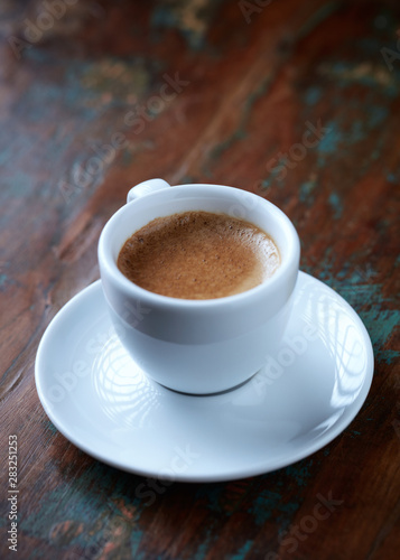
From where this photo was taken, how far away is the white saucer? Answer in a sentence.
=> I'd estimate 32.7 cm.
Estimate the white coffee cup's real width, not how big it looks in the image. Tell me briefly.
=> Looks like 6.8 cm.
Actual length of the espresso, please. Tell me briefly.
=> Maybe 5.8 cm.
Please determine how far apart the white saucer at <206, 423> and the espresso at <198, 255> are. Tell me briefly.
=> Around 6.1 cm, point to point.
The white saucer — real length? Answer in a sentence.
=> I'd put the white saucer at 11.1 cm.
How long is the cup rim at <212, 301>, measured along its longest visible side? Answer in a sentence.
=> I'd guess 6.5 cm.
